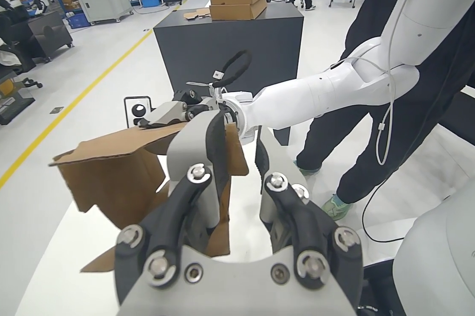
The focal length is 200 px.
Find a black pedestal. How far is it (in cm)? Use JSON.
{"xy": [196, 48], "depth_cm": 103.0}
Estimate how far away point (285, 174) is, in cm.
9.4
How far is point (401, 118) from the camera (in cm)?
61.7
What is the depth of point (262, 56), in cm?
104.1
